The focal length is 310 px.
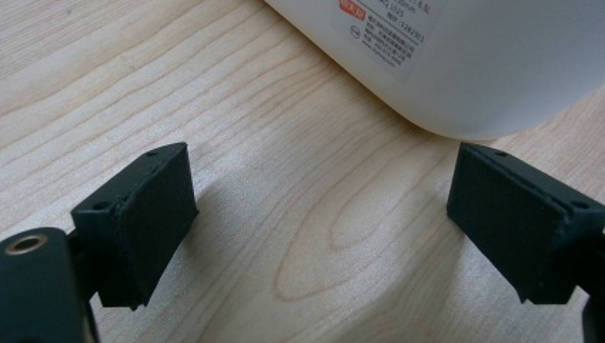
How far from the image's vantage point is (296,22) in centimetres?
11.9

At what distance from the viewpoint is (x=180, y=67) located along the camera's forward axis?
5.11 inches

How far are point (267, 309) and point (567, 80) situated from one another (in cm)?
10.4

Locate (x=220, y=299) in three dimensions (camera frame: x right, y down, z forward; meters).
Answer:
(-0.027, 0.042, 0.101)

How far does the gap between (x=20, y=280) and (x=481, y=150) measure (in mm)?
106

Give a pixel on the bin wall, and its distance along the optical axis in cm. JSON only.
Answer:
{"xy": [487, 73], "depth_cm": 7.8}

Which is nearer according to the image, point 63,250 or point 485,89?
point 63,250

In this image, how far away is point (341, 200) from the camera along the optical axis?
0.114 metres

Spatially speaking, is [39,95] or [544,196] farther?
[39,95]

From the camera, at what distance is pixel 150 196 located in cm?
7.2

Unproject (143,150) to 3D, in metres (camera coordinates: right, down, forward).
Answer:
(-0.060, -0.008, 0.117)

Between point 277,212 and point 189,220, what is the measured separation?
0.031m

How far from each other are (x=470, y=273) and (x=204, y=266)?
3.57 inches

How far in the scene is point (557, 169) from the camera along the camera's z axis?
0.122m

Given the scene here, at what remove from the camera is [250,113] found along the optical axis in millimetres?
124

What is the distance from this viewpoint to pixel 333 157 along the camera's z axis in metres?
0.119

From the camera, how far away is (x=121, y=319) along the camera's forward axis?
92mm

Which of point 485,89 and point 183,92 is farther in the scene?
point 183,92
